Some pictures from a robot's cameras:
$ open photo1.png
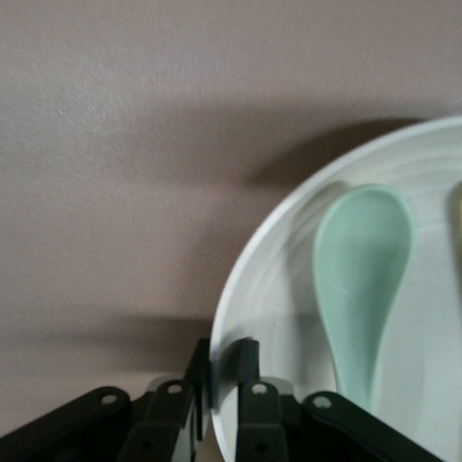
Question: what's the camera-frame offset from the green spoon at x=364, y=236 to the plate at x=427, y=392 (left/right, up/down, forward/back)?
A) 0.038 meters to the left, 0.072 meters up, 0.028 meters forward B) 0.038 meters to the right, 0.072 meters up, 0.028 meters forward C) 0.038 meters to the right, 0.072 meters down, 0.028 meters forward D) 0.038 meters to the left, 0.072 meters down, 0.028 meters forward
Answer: C) 0.038 meters to the right, 0.072 meters down, 0.028 meters forward

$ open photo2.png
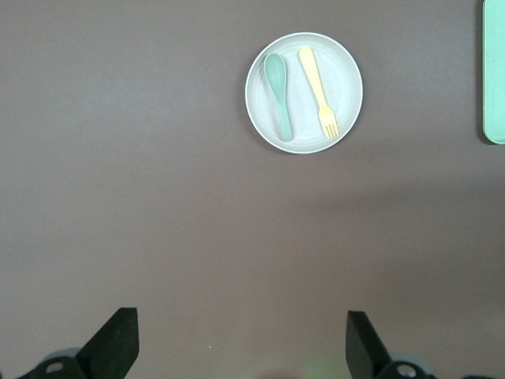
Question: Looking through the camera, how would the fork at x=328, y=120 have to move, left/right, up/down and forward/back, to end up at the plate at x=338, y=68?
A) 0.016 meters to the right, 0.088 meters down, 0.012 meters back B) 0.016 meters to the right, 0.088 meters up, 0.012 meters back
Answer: B) 0.016 meters to the right, 0.088 meters up, 0.012 meters back

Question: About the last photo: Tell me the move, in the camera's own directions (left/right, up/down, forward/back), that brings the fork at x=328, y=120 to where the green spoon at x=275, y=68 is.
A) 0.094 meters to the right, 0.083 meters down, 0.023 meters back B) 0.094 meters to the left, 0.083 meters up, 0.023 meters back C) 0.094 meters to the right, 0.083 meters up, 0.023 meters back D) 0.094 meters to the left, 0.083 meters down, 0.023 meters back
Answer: B) 0.094 meters to the left, 0.083 meters up, 0.023 meters back

